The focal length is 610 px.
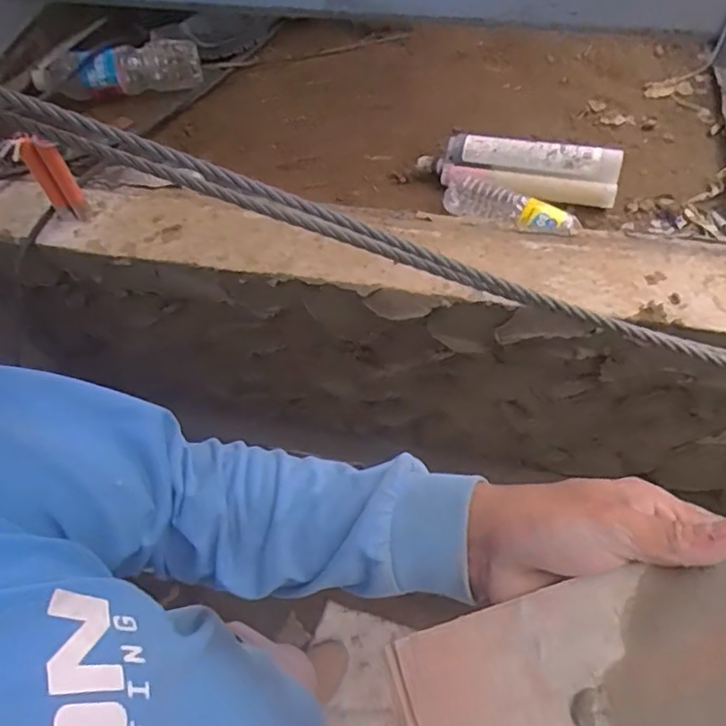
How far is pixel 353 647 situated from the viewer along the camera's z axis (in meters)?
1.40

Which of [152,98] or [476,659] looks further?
[152,98]

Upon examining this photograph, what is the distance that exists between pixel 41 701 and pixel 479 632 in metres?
0.19

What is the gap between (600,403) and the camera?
31.88 inches

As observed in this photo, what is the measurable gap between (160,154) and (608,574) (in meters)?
0.35

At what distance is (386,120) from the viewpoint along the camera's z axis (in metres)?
1.04

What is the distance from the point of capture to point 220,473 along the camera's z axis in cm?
38.4

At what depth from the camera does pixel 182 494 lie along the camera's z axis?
1.221 ft

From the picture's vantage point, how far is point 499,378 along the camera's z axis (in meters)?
0.83

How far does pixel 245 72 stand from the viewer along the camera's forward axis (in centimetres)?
107.0

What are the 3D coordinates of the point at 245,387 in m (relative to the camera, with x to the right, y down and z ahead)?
(-0.189, 0.040, 0.991)

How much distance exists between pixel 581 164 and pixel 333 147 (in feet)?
1.24

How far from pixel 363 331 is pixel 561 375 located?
0.26 metres

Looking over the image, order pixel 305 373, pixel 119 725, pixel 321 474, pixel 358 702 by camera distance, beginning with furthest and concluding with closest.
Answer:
1. pixel 358 702
2. pixel 305 373
3. pixel 321 474
4. pixel 119 725

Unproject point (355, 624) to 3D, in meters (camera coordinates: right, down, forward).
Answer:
(-0.018, 0.605, 1.422)

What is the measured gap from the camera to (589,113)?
1.01 meters

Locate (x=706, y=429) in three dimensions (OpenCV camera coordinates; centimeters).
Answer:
(46.3, 9.0, 82.8)

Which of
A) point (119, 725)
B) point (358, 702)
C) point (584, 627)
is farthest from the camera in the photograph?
point (358, 702)

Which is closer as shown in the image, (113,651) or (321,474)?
(113,651)

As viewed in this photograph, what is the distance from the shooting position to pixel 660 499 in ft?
1.03

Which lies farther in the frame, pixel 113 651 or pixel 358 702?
pixel 358 702

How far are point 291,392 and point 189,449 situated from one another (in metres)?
0.59

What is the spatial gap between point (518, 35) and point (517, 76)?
76 mm
